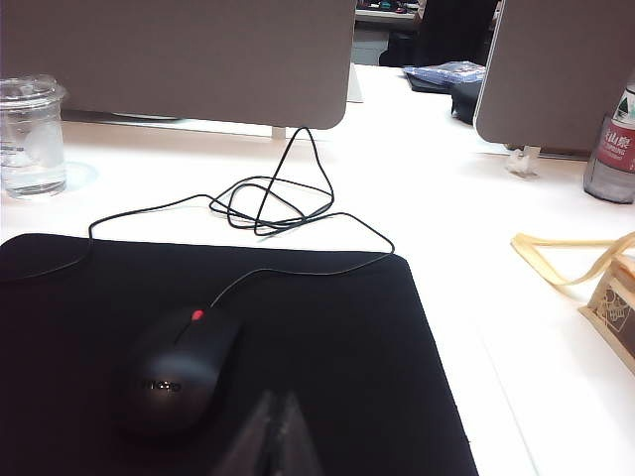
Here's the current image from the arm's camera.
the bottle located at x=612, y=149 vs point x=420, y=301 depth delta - 19.7 cm.
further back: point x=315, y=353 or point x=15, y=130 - Point x=15, y=130.
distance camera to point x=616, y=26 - 60.5 cm.
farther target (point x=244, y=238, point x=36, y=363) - Point x=244, y=238.
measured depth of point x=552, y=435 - 27.2 cm.
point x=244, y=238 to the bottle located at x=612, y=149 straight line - 47.2 cm.
